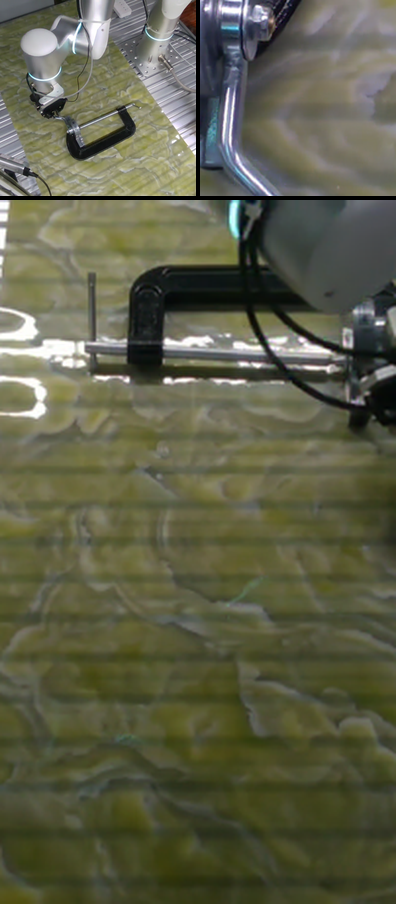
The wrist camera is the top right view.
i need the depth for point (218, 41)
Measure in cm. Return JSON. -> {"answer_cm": 24.1}
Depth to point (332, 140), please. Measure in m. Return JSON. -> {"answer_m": 0.317}
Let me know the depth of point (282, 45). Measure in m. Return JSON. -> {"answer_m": 0.312}
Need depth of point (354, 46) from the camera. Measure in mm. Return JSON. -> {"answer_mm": 310}
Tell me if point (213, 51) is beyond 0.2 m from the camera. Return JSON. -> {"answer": true}
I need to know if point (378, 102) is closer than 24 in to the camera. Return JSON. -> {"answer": true}
